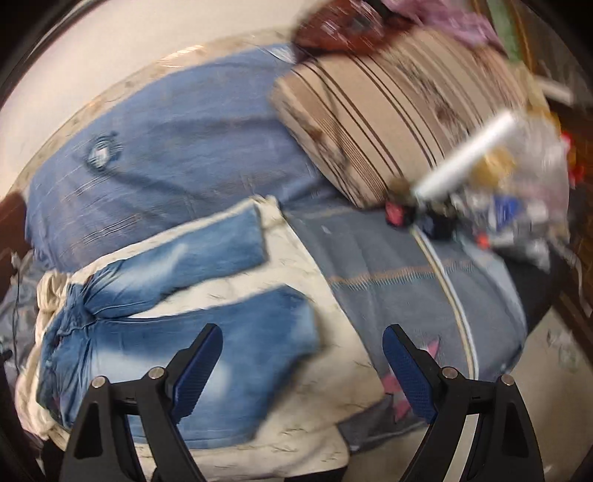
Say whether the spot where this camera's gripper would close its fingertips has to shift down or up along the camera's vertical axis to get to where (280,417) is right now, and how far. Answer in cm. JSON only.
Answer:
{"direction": "down", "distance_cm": 10.5}

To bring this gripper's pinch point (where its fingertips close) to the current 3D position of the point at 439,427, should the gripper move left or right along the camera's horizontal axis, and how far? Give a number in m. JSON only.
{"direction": "right", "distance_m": 0.039}

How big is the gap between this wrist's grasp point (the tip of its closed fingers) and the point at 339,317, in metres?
0.120

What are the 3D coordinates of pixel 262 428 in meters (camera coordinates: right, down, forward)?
(-0.034, 0.151, 0.163)

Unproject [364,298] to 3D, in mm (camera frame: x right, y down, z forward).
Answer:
(75, 44, 255)

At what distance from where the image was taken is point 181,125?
43.9cm

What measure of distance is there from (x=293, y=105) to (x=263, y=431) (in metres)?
0.447

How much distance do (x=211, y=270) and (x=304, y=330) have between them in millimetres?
189

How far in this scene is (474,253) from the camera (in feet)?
0.867

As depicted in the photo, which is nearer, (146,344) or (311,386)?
(311,386)

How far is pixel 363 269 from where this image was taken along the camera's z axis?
0.950 ft

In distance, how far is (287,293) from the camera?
0.226 metres

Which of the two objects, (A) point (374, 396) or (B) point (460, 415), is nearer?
(B) point (460, 415)

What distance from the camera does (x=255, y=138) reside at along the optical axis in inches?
18.85

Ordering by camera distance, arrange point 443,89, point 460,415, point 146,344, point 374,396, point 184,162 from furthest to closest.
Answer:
point 184,162 > point 443,89 > point 146,344 > point 374,396 > point 460,415

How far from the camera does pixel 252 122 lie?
46.6 centimetres

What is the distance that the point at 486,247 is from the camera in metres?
0.263

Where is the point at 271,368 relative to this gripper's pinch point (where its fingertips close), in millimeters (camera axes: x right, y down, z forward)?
(-27, 63, 62)

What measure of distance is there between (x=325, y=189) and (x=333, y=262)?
28.5 cm

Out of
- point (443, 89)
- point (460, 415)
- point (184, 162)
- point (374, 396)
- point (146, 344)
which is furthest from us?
point (184, 162)

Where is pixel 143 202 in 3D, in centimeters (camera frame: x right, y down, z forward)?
(-40.6, -15.1, 47.6)

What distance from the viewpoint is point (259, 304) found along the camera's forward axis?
0.751ft

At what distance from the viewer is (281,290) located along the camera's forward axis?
0.763ft

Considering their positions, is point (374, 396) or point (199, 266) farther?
point (199, 266)

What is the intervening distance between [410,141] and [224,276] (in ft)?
1.242

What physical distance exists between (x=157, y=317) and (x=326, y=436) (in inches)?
10.51

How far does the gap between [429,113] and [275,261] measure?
385 mm
